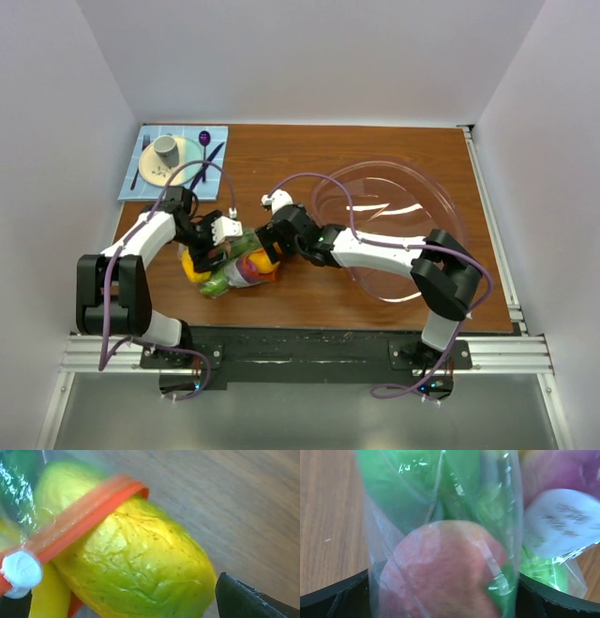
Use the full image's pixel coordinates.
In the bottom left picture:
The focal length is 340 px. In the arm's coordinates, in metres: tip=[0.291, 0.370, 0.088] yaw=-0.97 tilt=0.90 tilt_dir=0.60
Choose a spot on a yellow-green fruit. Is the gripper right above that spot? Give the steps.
Yellow-green fruit: at (136, 574)
Spot straight below the gripper: (122, 581)
Error right in the picture ≈ 0.007 m
Error up in the picture ≈ 0.003 m
Picture right, in the arm's axes = (cos(yaw), sin(yaw)) = (cos(-0.97), sin(-0.97)) = (0.565, -0.825)
Picture up, in the arm's axes = (-sin(yaw), cos(yaw)) = (0.825, 0.565)
Move = error right * picture right + error up * picture up = 0.007 * (0.565, -0.825) + 0.003 * (0.825, 0.565) = (0.006, -0.004) m
Target = tip + move = (0.291, 0.370) + (0.006, -0.004) = (0.297, 0.366) m
Distance to move = sqrt(0.006^2 + (-0.004)^2) = 0.007 m
Lined up (within 0.02 m)? 0.007 < 0.02, so yes
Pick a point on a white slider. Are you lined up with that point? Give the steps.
White slider: at (21, 573)
Spot straight below the gripper: (122, 581)
Error right in the picture ≈ -0.036 m
Error up in the picture ≈ 0.005 m
Picture right, in the arm's axes = (cos(yaw), sin(yaw)) = (cos(-0.97), sin(-0.97)) = (0.565, -0.825)
Picture up, in the arm's axes = (-sin(yaw), cos(yaw)) = (0.825, 0.565)
Move = error right * picture right + error up * picture up = -0.036 * (0.565, -0.825) + 0.005 * (0.825, 0.565) = (-0.016, 0.033) m
Target = tip + move = (0.291, 0.370) + (-0.016, 0.033) = (0.275, 0.403) m
Distance to move = sqrt((-0.016)^2 + 0.033^2) = 0.037 m
Lined up (within 0.02 m)? 0.037 >= 0.02, so no
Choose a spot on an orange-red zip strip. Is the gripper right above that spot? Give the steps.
Orange-red zip strip: at (85, 515)
Spot straight below the gripper: (122, 581)
Error right in the picture ≈ -0.016 m
Error up in the picture ≈ 0.029 m
Picture right, in the arm's axes = (cos(yaw), sin(yaw)) = (cos(-0.97), sin(-0.97)) = (0.565, -0.825)
Picture up, in the arm's axes = (-sin(yaw), cos(yaw)) = (0.825, 0.565)
Move = error right * picture right + error up * picture up = -0.016 * (0.565, -0.825) + 0.029 * (0.825, 0.565) = (0.015, 0.030) m
Target = tip + move = (0.291, 0.370) + (0.015, 0.030) = (0.306, 0.400) m
Distance to move = sqrt(0.015^2 + 0.030^2) = 0.034 m
Lined up (within 0.02 m)? 0.034 >= 0.02, so no
